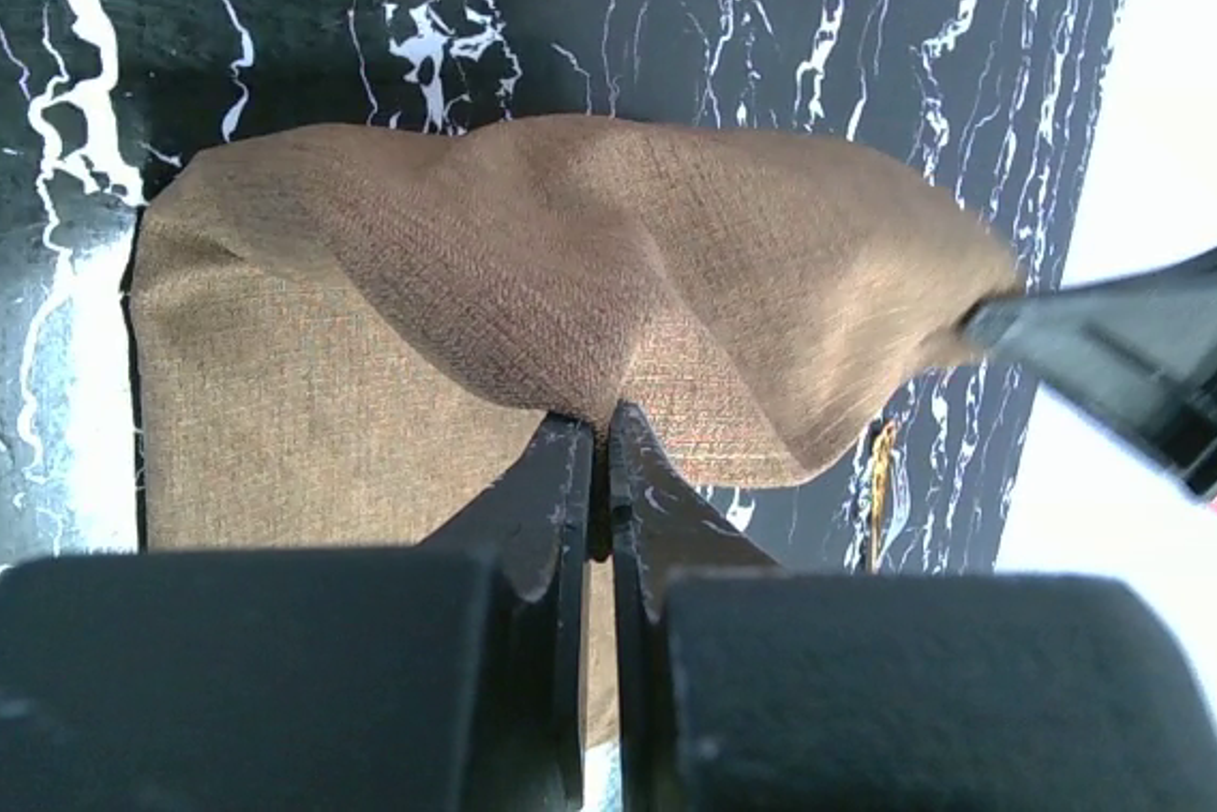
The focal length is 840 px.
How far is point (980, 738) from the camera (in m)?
0.030
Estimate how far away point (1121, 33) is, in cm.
66.2
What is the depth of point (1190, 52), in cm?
65.4
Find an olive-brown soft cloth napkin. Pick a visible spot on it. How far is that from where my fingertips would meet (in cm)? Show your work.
Where the fingertips would meet: at (607, 414), depth ≈ 14.9 cm
Olive-brown soft cloth napkin: at (298, 320), depth ≈ 25.7 cm
Forward = object depth − fingertip depth = 25.7 − 14.9 = 10.8 cm
Right of the fingertips ≈ -9.6 cm
Down from the fingertips ≈ -1.5 cm
Total distance = √(forward² + right² + down²) = √(10.8² + (-9.6)² + (-1.5)²) = 14.5 cm
